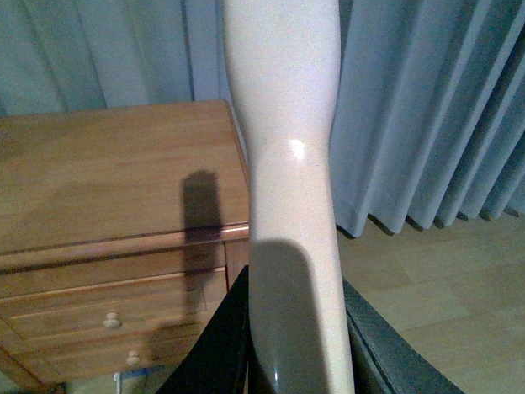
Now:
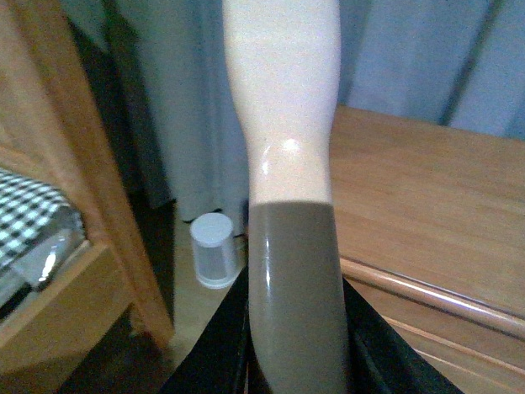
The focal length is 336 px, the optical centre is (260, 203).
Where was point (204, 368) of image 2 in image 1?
on the gripper
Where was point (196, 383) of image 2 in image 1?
on the gripper
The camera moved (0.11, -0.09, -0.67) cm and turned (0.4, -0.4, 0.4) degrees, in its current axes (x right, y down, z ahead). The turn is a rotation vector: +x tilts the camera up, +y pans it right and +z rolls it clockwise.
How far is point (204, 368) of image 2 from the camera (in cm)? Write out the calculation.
Match in image 1: it moves with the camera, so can't triangulate
Depth: about 6.2 cm
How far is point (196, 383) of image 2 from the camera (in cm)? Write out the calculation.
Match in image 1: it moves with the camera, so can't triangulate
Depth: about 5.9 cm
